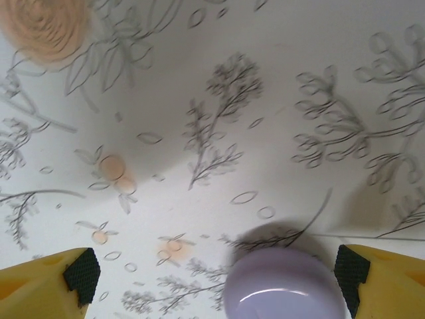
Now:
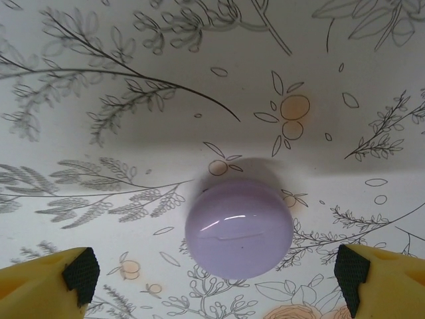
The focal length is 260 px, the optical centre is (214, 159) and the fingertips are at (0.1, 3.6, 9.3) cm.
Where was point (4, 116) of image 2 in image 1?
out of view
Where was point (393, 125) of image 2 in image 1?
[211, 137]
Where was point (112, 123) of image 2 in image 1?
[21, 233]
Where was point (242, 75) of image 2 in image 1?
[59, 165]
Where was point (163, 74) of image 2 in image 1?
[20, 188]
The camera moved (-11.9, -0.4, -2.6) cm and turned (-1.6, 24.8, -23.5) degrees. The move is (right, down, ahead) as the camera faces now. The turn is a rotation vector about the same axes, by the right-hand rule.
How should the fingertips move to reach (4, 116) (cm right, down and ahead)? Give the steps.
In image 1: out of view, so can't triangulate
Depth: about 10.4 cm
Right of the camera = (x - centre x) * depth / focal length = (4 - 214) * 10.4 / 260 = -8.4 cm
Down from the camera = (y - centre y) * depth / focal length = (116 - 159) * 10.4 / 260 = -1.7 cm
From the fingertips = (right, down, depth) - fingertips = (-8.4, -1.7, 10.4) - (0.1, 3.6, 9.3) = (-8.5, -5.3, 1.1) cm
Would the fingertips close on that exact spot? no
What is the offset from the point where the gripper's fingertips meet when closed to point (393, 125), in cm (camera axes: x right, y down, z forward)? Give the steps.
In image 1: (211, 137)
Lens distortion: small
With the camera's turn undone = (211, 137) rotated by (1.6, -24.8, 23.5) degrees = (106, 103)
Parallax in x = 106 - 393 = -287 px
Pixels from centre = 106 - 214 = -108 px
Depth = (focal length * move right - pixels from centre * move ahead) / parallax = (260 * (-11.9) - (-108) * (-2.6)) / (-287) = (-3094 - 280.8) / (-287) = -3374.8 / (-287) = 11.8 cm
Right of the camera = (x - centre x) * depth / focal length = (393 - 214) * 11.8 / 260 = 8.1 cm
Down from the camera = (y - centre y) * depth / focal length = (125 - 159) * 11.8 / 260 = -1.5 cm
From the fingertips = (right, down, depth) - fingertips = (8.1, -1.5, 11.8) - (0.1, 3.6, 9.3) = (8.0, -5.1, 2.5) cm
Would the fingertips close on that exact spot? no
